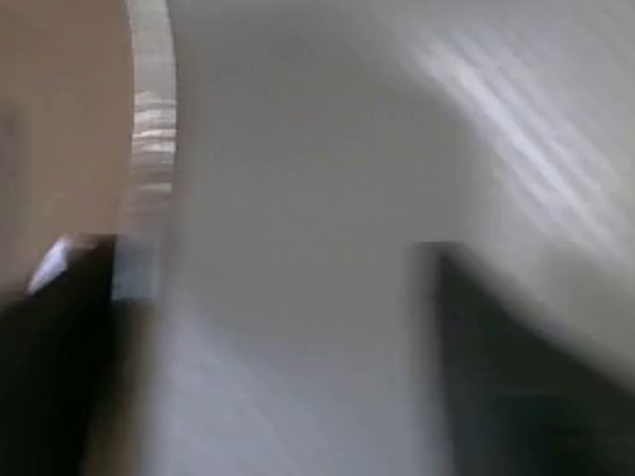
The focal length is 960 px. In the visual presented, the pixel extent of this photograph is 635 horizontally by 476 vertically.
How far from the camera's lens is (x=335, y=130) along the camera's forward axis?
256 millimetres

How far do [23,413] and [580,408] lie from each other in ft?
0.169

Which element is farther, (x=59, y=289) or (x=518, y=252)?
(x=518, y=252)

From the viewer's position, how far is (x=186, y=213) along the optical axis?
27.0cm

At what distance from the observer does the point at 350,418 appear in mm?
255

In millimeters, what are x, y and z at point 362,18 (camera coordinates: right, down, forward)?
(12, -59, 253)

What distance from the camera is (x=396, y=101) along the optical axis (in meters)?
0.250

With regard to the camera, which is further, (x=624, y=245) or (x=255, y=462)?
(x=255, y=462)

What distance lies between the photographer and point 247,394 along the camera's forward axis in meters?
0.265

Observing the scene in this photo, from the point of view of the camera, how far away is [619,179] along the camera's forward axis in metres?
0.233

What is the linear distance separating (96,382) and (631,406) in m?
0.068

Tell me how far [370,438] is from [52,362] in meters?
0.161

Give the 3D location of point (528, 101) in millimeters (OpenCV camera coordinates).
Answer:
(53, -34, 239)

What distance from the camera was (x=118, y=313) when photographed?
13.7 cm

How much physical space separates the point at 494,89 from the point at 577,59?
0.022 metres

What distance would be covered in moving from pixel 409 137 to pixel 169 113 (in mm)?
70

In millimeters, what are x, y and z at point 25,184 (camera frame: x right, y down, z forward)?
(-55, -10, 179)

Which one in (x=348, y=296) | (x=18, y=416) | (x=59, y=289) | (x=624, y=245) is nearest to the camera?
(x=18, y=416)

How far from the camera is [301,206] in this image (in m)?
0.259

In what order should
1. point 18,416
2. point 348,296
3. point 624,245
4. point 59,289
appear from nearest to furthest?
point 18,416 → point 59,289 → point 624,245 → point 348,296

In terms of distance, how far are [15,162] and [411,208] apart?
0.107 m

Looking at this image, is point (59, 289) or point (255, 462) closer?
point (59, 289)

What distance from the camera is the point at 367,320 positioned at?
254 mm
